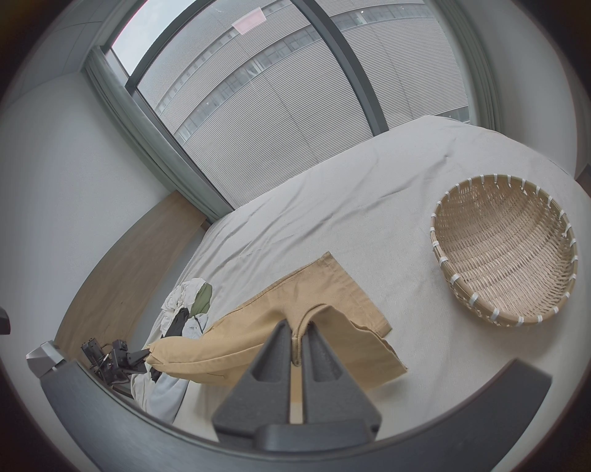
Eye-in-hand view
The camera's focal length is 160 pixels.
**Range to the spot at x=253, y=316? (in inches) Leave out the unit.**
15

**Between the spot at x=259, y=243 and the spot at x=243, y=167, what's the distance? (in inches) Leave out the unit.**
33

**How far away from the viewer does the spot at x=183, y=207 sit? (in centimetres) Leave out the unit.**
120

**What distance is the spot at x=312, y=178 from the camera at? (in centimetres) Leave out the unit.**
85

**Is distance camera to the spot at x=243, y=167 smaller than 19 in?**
no

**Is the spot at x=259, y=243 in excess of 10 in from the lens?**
yes

